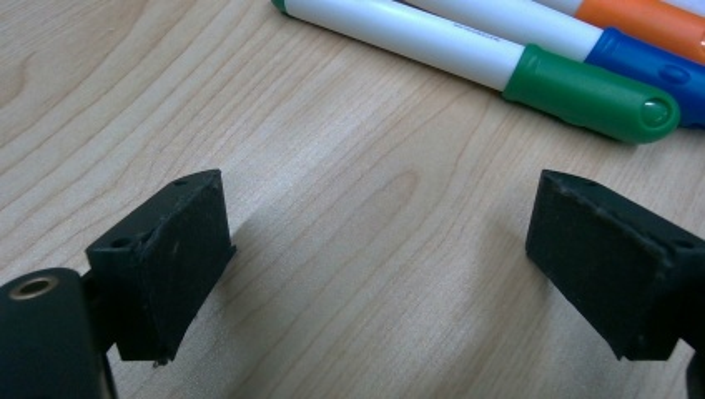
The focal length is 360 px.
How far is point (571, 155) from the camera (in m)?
0.113
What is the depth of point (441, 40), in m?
0.113
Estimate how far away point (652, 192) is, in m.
0.108
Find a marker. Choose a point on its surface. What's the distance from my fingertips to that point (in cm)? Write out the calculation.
Where the fingertips would meet: at (384, 206), depth ≈ 11.2 cm
Marker: at (597, 100), depth ≈ 10.4 cm
Forward = object depth - fingertip depth = 10.4 - 11.2 = -0.8 cm
Right of the fingertips ≈ 6.1 cm
Down from the fingertips ≈ -3.1 cm
Distance = sqrt(forward^2 + right^2 + down^2) = sqrt((-0.8)^2 + 6.1^2 + (-3.1)^2) = 6.9 cm
